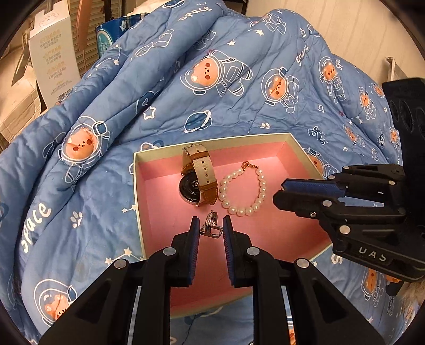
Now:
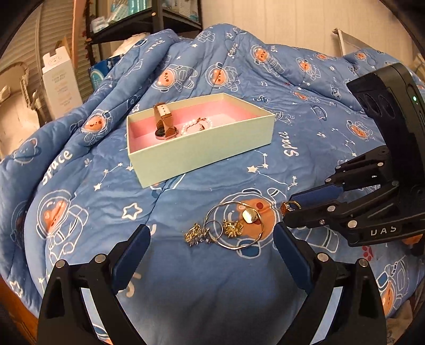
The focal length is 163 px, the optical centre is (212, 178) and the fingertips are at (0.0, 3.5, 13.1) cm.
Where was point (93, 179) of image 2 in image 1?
[93, 273]
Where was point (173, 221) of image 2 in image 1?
out of view
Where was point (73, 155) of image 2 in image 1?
[53, 210]
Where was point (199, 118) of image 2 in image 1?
[246, 163]
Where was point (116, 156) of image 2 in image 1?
[119, 227]
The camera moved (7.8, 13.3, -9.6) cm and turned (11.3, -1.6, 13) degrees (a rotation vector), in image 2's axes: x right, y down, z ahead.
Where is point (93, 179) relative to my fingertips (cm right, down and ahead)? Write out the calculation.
Same point in image 1: (93, 273)
Lens distortion: too large to triangulate
Depth ≈ 18.5 cm
Right of the camera ≈ -16.7 cm
Down from the camera ≈ 0.1 cm
Offset = (right, down, depth) - fingertips = (-16.7, 0.1, 18.5) - (0.0, 3.5, 13.1) = (-16.7, -3.4, 5.4) cm
Between the fingers? no
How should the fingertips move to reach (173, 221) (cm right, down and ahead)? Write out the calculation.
Same point in image 1: out of view, so can't triangulate
Depth ≈ 14.8 cm
Right of the camera ≈ -3.7 cm
Down from the camera ≈ 4.0 cm
Offset = (right, down, depth) - fingertips = (-3.7, 4.0, 14.8) - (0.0, 3.5, 13.1) = (-3.7, 0.5, 1.7) cm
Between the fingers? no
